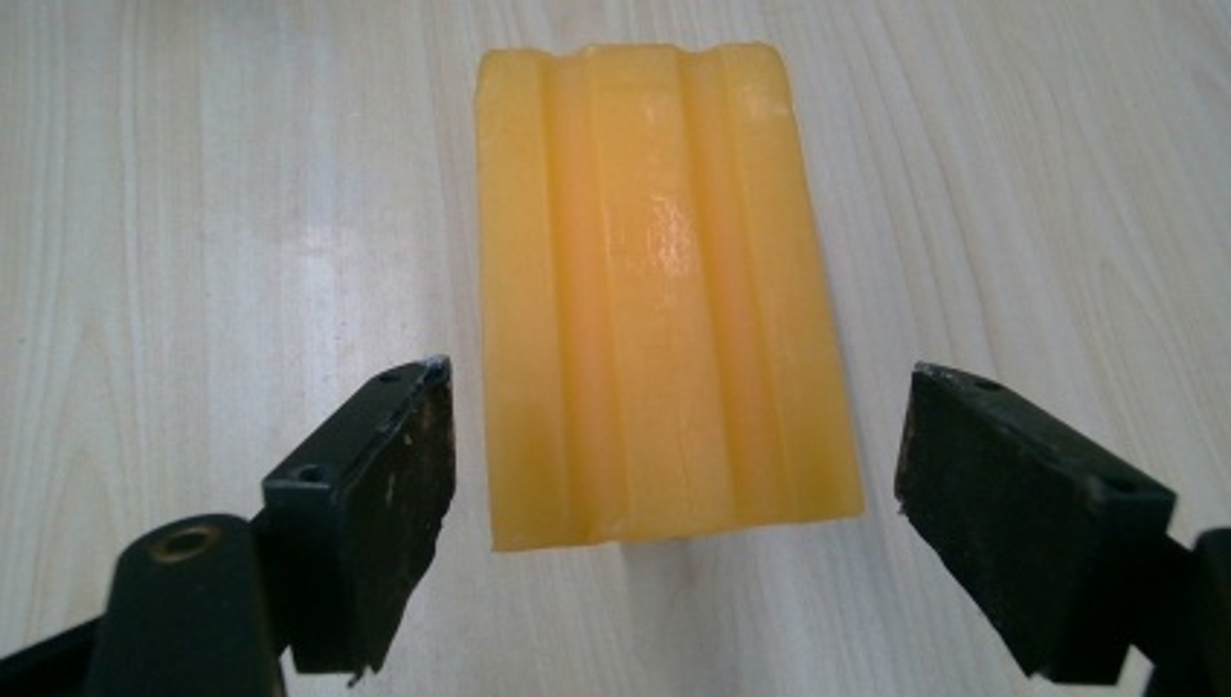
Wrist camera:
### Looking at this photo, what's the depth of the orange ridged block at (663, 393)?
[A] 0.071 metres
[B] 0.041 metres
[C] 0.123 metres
C

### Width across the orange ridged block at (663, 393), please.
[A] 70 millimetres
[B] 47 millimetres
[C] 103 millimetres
A

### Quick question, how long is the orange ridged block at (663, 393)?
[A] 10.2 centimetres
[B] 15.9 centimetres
A

